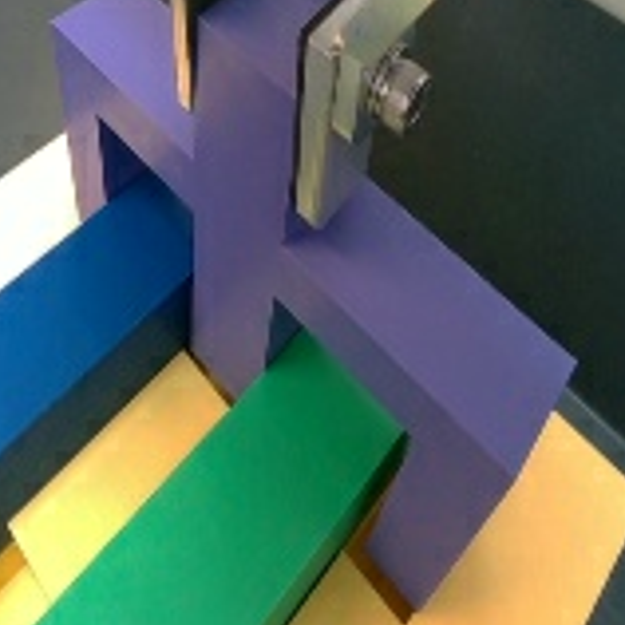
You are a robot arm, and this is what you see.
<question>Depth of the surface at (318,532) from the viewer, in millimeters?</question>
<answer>The surface at (318,532) sits about 164 mm away.</answer>
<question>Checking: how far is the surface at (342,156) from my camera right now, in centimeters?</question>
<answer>It's about 12.8 cm away.</answer>
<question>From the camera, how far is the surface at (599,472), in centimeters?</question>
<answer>Depth: 21.4 cm.</answer>
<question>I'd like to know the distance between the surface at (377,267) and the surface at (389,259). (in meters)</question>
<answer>That's roughly 0.004 m.</answer>
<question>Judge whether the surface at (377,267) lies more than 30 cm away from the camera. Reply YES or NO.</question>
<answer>NO</answer>
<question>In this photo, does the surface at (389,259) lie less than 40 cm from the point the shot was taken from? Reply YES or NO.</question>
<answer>YES</answer>
